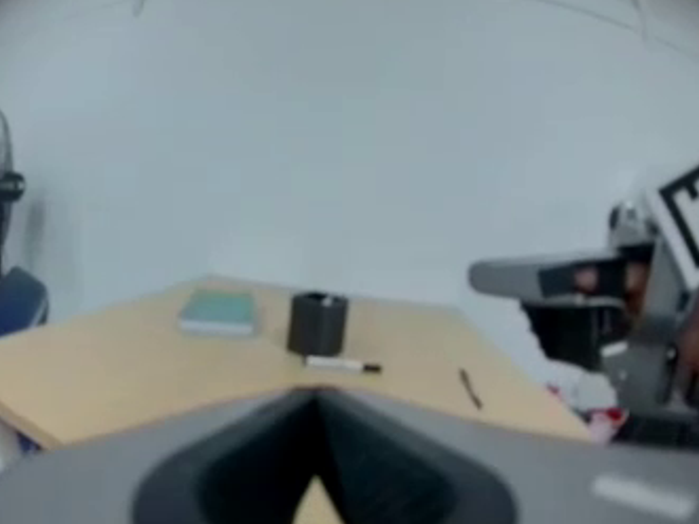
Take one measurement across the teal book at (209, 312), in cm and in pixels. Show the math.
Physical span ≈ 16.5 cm
Endpoints: (182, 312), (254, 312)
Span in pixels = 254 − 182 = 72 px
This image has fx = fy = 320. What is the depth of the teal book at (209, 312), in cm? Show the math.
Distance from the camera = focal length × physical span / span in pixels = 320 × 16.5 / 72 = 73.3 cm
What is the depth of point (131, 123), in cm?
133.9
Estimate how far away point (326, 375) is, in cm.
52.9
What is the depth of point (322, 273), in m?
1.221
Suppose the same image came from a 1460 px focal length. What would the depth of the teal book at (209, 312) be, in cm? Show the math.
Distance from the camera = focal length × physical span / span in pixels = 1460 × 16.5 / 72 = 334.6 cm
